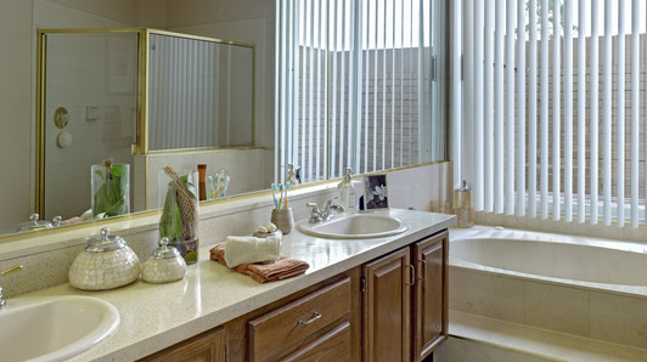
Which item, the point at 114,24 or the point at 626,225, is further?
the point at 626,225

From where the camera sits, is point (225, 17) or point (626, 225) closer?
point (225, 17)

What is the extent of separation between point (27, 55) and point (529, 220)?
3.02 m

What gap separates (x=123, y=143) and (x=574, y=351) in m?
2.10

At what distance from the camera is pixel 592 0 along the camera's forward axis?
313cm

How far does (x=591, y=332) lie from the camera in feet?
8.10

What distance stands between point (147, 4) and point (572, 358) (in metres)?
2.23

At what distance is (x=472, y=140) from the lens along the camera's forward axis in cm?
368

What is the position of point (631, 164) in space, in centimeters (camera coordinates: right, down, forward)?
(189, -10, 307)

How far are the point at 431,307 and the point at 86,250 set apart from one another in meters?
1.46

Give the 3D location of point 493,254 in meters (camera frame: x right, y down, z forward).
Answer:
(1.11, 0.48, 3.35)

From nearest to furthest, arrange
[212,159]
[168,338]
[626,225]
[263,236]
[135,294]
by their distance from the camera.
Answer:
1. [168,338]
2. [135,294]
3. [263,236]
4. [212,159]
5. [626,225]

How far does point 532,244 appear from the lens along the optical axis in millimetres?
3254

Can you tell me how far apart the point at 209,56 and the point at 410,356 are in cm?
145

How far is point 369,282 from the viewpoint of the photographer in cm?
189

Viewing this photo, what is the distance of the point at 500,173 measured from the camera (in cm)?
359

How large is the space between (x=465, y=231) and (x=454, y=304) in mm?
734

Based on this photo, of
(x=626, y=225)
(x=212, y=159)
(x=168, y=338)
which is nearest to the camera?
(x=168, y=338)

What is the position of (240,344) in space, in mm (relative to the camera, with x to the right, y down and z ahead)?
(-215, 429, 1408)

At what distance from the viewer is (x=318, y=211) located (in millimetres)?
2324

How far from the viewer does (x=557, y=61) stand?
3283 mm

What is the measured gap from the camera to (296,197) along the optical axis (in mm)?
2367

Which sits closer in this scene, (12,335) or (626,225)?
(12,335)
